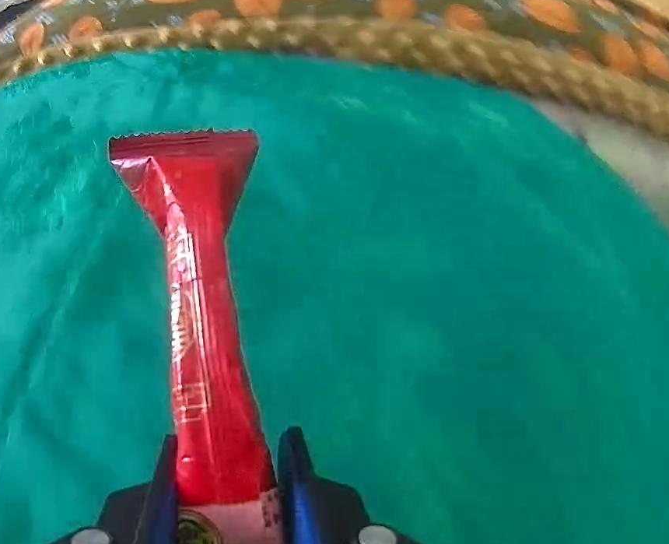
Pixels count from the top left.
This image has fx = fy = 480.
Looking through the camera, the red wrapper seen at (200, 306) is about 4.5 in away.
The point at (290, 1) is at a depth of 12.5 in.
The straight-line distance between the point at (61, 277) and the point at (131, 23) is 9.5 in.
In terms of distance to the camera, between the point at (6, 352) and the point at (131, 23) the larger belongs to the point at (131, 23).
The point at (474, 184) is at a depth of 9.3 in.
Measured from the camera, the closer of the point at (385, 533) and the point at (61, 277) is the point at (385, 533).
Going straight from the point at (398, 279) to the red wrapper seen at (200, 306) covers 3.8 in.
